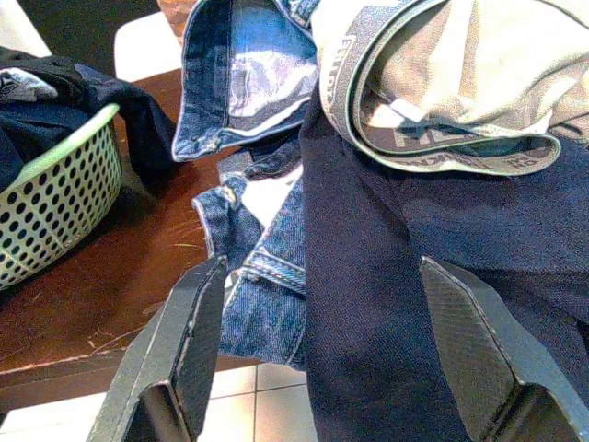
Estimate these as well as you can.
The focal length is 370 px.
Between point (275,169) and point (454,154), the one that lies farther from the camera is point (275,169).
Given point (98,377) and point (392,273), the farther one from the lens is point (98,377).
Point (98,377) and point (350,34) sit about two hundred fifty-nine millimetres from each other.
Going straight from point (454,154) to point (275,169) covers one hundred twenty-three millimetres.
